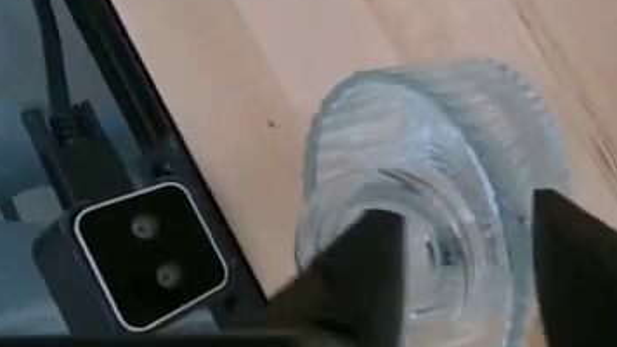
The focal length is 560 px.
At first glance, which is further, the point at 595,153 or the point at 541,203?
the point at 595,153

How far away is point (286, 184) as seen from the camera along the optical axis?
0.686ft

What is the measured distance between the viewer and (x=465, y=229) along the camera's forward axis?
0.317ft

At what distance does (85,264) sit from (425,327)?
4.80 inches

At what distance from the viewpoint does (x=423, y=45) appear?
0.169m

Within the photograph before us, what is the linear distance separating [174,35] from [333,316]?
0.596 ft

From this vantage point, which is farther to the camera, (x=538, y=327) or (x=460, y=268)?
(x=538, y=327)

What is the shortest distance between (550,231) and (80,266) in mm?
149

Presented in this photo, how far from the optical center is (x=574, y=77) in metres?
0.146

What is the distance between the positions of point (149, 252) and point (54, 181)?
41mm

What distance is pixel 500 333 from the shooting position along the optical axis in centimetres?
9.9

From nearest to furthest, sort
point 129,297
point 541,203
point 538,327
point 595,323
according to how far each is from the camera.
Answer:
1. point 595,323
2. point 541,203
3. point 538,327
4. point 129,297

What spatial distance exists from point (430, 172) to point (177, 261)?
0.127 meters

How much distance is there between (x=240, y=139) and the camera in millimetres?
216

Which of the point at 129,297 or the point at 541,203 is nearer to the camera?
the point at 541,203

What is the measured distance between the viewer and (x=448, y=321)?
0.100 m

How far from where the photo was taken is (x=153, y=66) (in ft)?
0.760

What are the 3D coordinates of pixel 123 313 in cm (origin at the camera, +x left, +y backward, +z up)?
(5.4, -18.7, -4.1)

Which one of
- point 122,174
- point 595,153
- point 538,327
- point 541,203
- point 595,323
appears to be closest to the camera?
point 595,323

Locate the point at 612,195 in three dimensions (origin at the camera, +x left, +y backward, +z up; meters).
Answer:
(-0.086, -0.148, -0.007)

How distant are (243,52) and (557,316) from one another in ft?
0.499

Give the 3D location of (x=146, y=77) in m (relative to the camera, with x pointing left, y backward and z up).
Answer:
(0.063, -0.236, 0.039)

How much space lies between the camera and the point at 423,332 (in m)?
0.102
